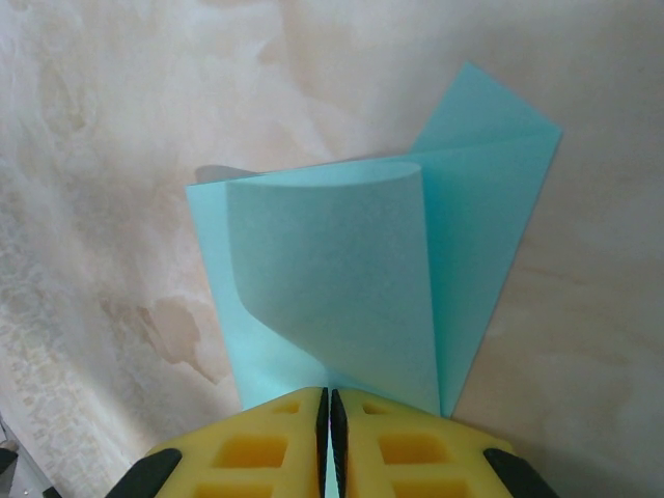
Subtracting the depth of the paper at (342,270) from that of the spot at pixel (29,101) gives 8 centimeters.
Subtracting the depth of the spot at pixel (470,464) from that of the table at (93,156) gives 8 centimeters.
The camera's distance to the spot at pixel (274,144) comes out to 8 centimeters.
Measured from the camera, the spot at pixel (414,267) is 7 centimeters away.
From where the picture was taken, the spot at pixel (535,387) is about 6 centimeters away.
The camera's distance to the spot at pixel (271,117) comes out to 8 centimeters.
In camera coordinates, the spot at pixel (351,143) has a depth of 7 centimeters.
